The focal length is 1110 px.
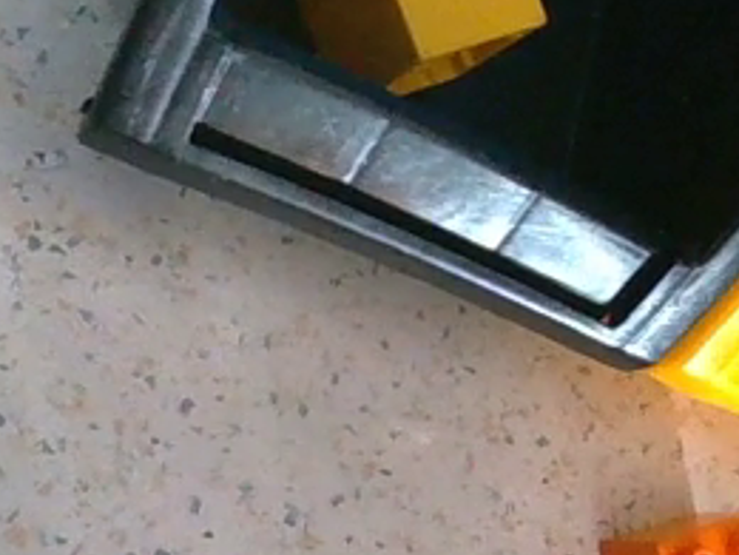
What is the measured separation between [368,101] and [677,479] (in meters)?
0.130

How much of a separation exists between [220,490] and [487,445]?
0.062 meters

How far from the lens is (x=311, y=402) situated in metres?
0.219

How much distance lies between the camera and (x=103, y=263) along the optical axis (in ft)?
0.668

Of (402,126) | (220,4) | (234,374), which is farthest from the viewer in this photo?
(234,374)

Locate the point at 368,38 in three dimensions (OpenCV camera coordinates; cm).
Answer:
(0.0, -4.4, 21.8)

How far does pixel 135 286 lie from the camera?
20.6cm

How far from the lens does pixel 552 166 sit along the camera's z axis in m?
0.254

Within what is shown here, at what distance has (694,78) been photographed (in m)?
0.234

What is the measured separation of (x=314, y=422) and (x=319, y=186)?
51mm

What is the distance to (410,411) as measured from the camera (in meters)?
0.229

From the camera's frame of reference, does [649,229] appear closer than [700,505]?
Yes

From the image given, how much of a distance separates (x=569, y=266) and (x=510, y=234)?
0.046 feet

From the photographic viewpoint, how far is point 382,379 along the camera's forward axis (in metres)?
0.227

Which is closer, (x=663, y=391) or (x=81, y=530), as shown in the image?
(x=81, y=530)

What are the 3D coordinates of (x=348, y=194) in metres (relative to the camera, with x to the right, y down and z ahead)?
(-0.004, -0.014, 0.195)

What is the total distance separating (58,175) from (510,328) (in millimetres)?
102

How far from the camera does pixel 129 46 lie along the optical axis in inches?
6.57

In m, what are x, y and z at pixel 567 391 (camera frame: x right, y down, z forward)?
(0.045, 0.026, 0.250)

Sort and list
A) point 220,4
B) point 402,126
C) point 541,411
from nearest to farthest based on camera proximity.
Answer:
point 220,4, point 402,126, point 541,411

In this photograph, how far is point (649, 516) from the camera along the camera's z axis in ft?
0.839

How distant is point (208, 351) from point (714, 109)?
109 mm

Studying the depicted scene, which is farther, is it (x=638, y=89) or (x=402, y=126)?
(x=638, y=89)
